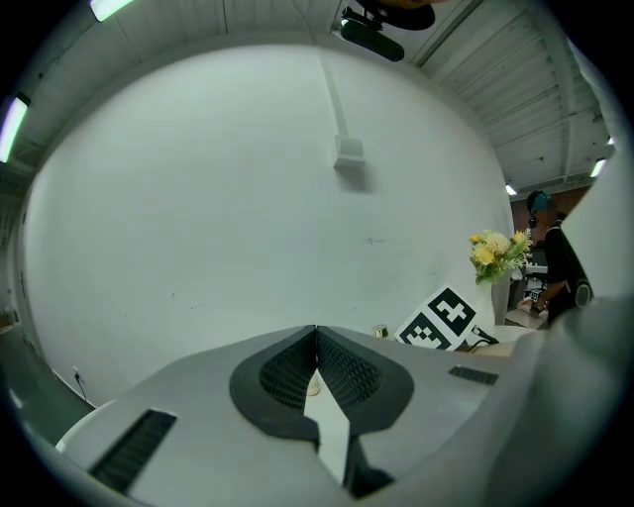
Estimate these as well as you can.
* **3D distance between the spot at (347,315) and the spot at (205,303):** 14.6 inches
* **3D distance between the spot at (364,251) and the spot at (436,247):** 12.7 inches
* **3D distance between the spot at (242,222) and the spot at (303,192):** 6.9 inches
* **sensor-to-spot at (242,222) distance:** 13.6 inches
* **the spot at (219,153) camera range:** 13.2 inches
